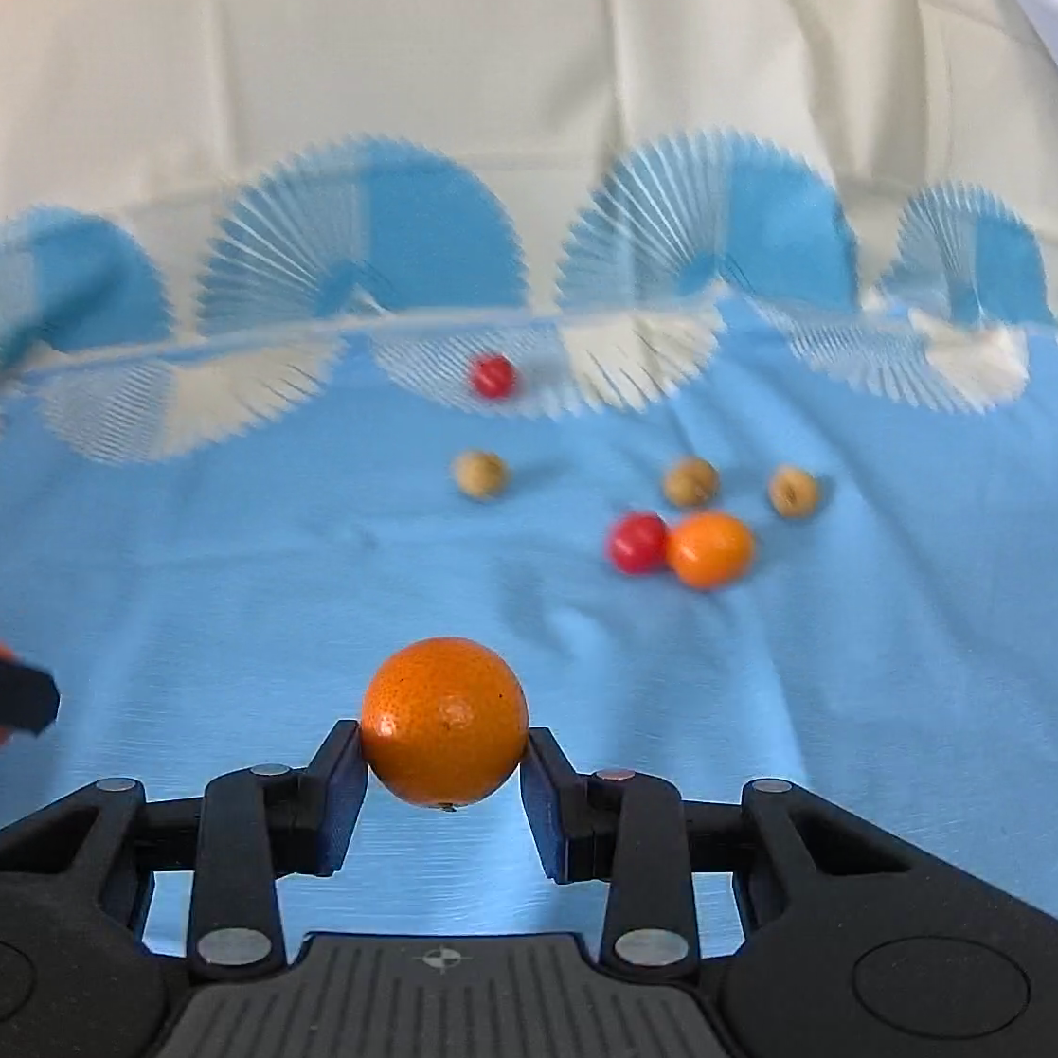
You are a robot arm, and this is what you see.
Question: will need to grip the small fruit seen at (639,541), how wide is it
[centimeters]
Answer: 2.7 cm, roughly.

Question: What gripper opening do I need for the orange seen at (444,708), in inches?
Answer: Probably around 1.2 in.

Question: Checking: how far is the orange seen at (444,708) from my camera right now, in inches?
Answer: About 4.9 in.

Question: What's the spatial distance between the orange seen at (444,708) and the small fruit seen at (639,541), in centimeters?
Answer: Close to 21.3 cm.

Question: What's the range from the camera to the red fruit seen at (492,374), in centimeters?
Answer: Its depth is about 44.5 cm.

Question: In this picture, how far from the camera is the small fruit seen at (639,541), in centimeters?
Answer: Roughly 31.5 cm from the viewpoint.

